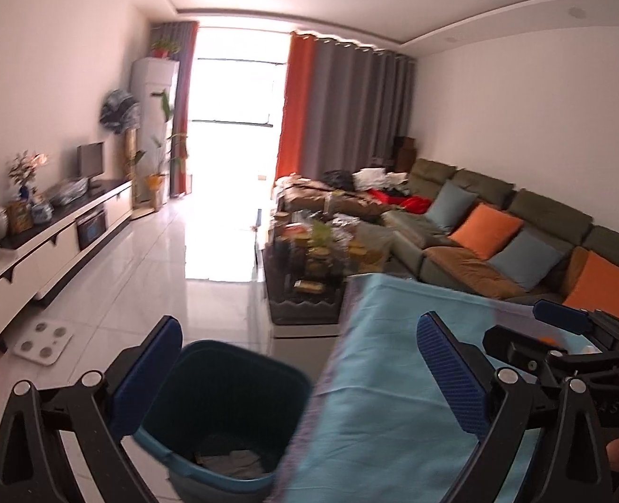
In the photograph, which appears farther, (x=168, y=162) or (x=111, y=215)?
(x=168, y=162)

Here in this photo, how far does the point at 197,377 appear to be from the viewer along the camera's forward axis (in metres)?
0.371

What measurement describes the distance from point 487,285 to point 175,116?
3.644 m

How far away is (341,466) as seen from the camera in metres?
0.188

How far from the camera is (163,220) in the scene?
274.7 cm

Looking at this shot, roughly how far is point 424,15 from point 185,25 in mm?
2893

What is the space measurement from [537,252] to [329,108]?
3.051 meters

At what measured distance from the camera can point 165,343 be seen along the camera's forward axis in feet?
0.291

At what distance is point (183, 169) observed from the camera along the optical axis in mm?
3372

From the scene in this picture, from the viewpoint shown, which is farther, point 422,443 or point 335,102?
point 335,102

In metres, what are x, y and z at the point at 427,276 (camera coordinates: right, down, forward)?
(0.769, 0.171, 1.780)

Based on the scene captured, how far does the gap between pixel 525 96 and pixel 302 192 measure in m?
2.272

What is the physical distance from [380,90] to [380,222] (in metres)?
2.220

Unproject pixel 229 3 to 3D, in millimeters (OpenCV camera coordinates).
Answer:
(-881, -2771, 2259)

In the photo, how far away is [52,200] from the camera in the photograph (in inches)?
56.10

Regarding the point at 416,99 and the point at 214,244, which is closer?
the point at 214,244

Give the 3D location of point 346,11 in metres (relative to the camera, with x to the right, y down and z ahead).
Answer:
(0.439, -2.610, 2.335)

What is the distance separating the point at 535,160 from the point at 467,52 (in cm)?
162.7

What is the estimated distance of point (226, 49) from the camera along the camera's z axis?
3.052 metres

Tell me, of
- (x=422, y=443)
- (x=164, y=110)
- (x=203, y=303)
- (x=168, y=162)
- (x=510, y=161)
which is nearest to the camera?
(x=422, y=443)

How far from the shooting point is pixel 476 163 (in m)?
2.440

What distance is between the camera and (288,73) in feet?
10.521

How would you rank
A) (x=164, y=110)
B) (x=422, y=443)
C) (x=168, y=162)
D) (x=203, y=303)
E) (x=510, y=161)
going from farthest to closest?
(x=168, y=162)
(x=164, y=110)
(x=510, y=161)
(x=203, y=303)
(x=422, y=443)
